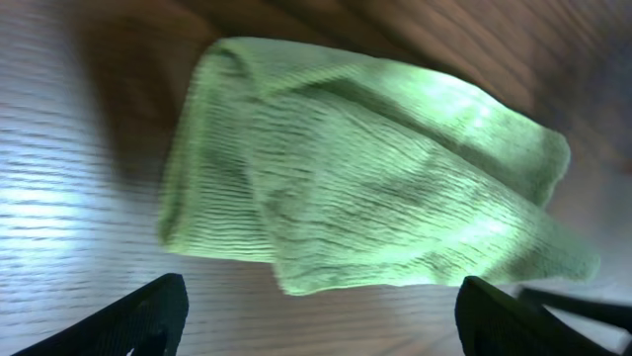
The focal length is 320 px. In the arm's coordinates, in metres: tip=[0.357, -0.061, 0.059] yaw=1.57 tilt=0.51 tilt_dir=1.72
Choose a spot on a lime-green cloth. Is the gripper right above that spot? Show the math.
Lime-green cloth: pixel (358, 174)
Spot straight below the gripper: (258, 217)
Offset right in the image ≈ 0.046 m
Offset up in the image ≈ 0.014 m
Image right, in the arm's axes = (cos(yaw), sin(yaw)) = (cos(1.57), sin(1.57)) = (0.001, 1.000)
Image up, in the arm's axes = (-sin(yaw), cos(yaw)) = (-1.000, 0.001)
Move = offset right * image right + offset up * image up = 0.046 * (0.001, 1.000) + 0.014 * (-1.000, 0.001) = (-0.014, 0.046) m
New position = tip + move = (0.357, -0.061) + (-0.014, 0.046) = (0.343, -0.015) m
Distance to move = sqrt((-0.014)^2 + 0.046^2) = 0.048 m
Lined up (within 0.02 m)? 0.048 >= 0.02, so no
